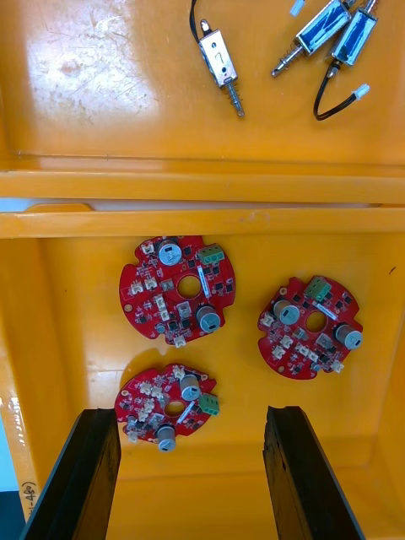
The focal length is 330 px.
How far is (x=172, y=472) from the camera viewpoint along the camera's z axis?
1.089ft

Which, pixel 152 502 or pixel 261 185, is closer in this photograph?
pixel 261 185

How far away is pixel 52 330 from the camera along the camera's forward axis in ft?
0.88

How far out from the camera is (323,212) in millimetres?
188

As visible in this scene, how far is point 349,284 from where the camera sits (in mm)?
276

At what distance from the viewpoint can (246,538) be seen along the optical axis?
11.23 inches

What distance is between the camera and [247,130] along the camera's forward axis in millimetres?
233

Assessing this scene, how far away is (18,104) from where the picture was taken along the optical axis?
220mm

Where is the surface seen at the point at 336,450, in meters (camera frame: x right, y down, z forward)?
(0.145, 0.194, 0.337)

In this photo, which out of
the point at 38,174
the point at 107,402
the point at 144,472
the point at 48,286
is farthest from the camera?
the point at 144,472

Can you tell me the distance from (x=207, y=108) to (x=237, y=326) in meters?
0.17

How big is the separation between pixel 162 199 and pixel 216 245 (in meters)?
0.08

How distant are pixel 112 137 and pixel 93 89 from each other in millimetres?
33

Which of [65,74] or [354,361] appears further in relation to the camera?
[354,361]

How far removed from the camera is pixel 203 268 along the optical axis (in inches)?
10.17

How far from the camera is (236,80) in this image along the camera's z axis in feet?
0.73

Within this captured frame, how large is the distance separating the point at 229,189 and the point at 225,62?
0.287ft

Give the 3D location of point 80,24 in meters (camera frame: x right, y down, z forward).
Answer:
(-0.072, -0.150, 0.206)

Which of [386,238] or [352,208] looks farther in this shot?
[386,238]

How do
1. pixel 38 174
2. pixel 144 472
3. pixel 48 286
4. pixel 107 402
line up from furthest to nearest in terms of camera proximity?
1. pixel 144 472
2. pixel 107 402
3. pixel 48 286
4. pixel 38 174

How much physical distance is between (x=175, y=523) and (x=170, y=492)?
0.03 meters

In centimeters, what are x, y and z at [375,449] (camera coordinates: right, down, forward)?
(18.6, 19.2, 33.6)

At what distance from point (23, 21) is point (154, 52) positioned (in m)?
0.08
